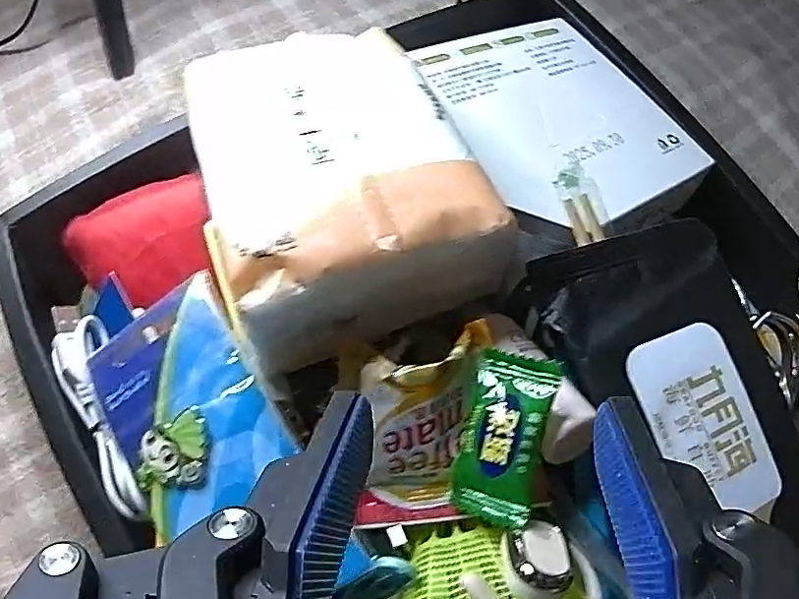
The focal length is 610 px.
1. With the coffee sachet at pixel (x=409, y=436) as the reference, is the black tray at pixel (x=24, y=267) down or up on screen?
up
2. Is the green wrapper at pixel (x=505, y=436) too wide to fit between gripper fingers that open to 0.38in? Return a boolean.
true
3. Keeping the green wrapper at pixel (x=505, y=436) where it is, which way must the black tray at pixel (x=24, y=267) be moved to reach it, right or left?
right
